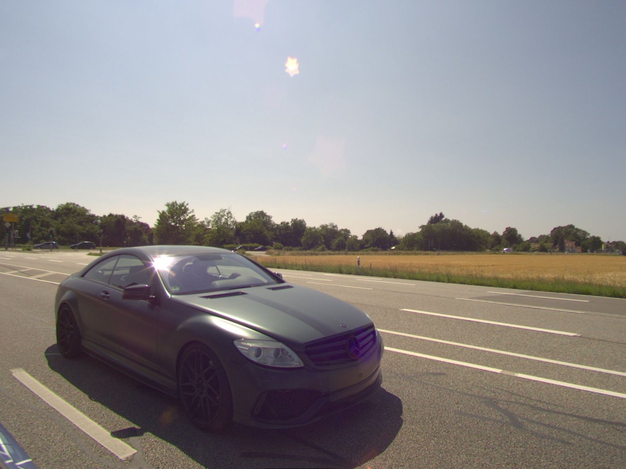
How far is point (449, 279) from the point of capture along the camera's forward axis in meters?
18.8

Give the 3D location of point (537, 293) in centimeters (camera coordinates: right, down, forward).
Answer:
(838, 214, 1484)

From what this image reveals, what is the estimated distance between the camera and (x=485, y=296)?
1234 centimetres

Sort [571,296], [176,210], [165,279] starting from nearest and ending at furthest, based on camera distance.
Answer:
[165,279], [571,296], [176,210]

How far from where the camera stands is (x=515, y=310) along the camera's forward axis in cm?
894

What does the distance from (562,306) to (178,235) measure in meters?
46.2

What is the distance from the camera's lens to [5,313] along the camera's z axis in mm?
7926

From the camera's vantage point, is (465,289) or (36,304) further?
(465,289)

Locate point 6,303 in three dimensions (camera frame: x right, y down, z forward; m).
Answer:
(-7.46, 1.63, 9.29)

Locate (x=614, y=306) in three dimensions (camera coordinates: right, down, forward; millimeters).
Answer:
(8213, 1910, 10900)

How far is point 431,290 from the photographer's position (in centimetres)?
1387

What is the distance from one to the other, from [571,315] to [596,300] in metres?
5.20

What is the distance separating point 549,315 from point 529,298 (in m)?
4.36

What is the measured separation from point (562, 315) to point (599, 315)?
3.28 feet

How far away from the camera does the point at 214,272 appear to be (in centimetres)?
565

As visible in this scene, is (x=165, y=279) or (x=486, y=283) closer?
(x=165, y=279)

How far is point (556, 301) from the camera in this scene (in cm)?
1145

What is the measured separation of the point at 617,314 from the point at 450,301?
3.54m

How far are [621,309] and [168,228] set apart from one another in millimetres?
48024

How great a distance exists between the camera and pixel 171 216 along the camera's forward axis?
5153 centimetres

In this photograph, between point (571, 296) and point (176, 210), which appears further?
point (176, 210)

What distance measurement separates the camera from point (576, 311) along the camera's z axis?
365 inches

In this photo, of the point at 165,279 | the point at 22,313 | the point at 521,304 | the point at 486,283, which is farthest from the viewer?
the point at 486,283
